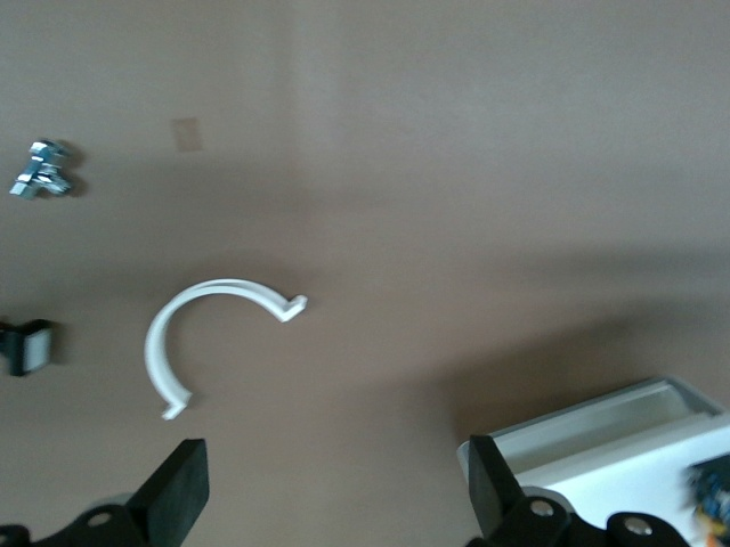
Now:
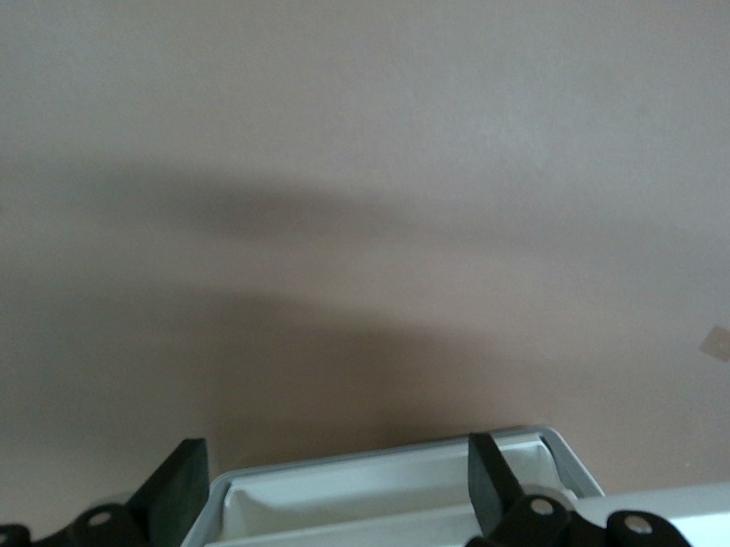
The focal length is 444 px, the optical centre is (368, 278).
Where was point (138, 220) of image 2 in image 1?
[405, 291]
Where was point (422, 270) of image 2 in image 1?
[584, 290]
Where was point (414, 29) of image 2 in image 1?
[574, 146]
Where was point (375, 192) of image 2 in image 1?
[553, 248]
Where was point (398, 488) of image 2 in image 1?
[582, 431]
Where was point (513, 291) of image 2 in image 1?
[641, 293]
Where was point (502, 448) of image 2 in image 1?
[645, 394]
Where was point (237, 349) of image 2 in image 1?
[468, 361]
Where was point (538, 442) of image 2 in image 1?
[668, 386]
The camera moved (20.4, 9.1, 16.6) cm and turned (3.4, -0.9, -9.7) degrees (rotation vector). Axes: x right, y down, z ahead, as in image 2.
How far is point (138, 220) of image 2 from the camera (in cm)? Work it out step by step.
Same point in image 1: (405, 291)
Lens distortion: small
With the camera's turn undone = (405, 291) rotated by (-3.4, 0.9, 9.7) degrees = (407, 324)
Disparity in x = 407 − 138 = 269 px
Pixels from centre = 407 − 368 = 39 px
Depth = (focal length × move right − pixels from centre × move ahead) ÷ disparity = (444 × 20.4 − 39 × 16.6) ÷ 269 = (9057.6 − 647.4) ÷ 269 = 8410.2 ÷ 269 = 31.3 cm
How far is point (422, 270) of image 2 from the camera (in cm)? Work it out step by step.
Same point in image 1: (584, 290)
Lens distortion: small
With the camera's turn undone = (584, 290) rotated by (-3.4, 0.9, 9.7) degrees = (587, 354)
Disparity in x = 587 − 422 = 165 px
Pixels from centre = 587 − 368 = 219 px
Depth = (focal length × move right − pixels from centre × move ahead) ÷ disparity = (444 × 20.4 − 219 × 16.6) ÷ 165 = (9057.6 − 3635.4) ÷ 165 = 5422.2 ÷ 165 = 32.9 cm
